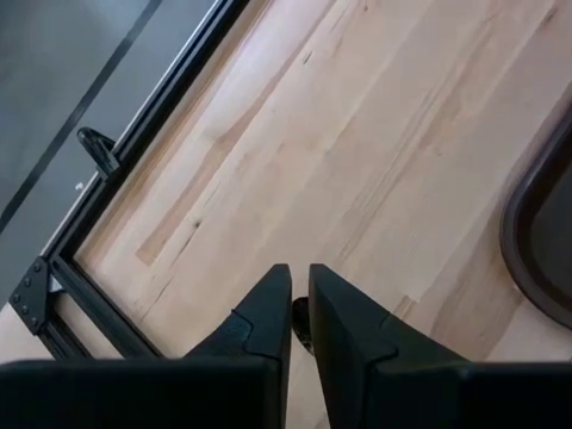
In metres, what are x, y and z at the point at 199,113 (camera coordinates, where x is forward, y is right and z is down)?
(0.415, -0.094, -0.109)

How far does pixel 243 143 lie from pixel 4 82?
2313 millimetres

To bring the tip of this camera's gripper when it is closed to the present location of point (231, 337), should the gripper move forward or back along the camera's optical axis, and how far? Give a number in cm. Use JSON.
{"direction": "back", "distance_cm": 4.5}

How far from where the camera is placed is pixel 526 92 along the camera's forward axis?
315 mm

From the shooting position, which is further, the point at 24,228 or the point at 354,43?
the point at 24,228

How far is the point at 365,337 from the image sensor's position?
6.8 centimetres

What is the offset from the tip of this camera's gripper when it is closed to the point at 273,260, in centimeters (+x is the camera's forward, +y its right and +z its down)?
(23.8, -1.7, 2.1)

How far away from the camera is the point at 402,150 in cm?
33.5

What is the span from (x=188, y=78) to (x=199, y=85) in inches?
0.68

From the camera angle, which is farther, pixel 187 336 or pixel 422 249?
pixel 187 336

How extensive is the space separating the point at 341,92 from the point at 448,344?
23.6cm

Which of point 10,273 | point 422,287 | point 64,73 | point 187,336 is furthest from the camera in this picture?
point 64,73

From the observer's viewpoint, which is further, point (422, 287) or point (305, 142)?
point (305, 142)

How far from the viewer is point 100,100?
1.729 meters

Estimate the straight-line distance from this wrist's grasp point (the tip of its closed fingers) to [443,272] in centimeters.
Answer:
22.5

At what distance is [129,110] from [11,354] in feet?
4.708

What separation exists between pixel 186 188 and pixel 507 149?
29.1 centimetres

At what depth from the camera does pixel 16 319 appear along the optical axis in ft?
1.376

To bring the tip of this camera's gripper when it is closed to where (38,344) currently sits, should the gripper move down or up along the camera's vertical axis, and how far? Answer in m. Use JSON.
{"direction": "down", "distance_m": 0.121}

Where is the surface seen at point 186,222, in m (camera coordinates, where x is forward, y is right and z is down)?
(0.387, -0.101, 0.008)

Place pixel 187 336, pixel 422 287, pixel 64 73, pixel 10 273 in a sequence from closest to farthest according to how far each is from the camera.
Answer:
pixel 422 287 < pixel 187 336 < pixel 10 273 < pixel 64 73

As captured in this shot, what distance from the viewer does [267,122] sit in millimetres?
385

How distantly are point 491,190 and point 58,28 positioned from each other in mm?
2358

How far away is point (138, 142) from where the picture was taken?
1.388ft

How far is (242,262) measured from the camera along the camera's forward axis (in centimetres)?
35.6

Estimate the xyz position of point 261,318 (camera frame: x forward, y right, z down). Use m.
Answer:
(0.073, -0.005, 0.020)

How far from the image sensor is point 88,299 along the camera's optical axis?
1.249 feet
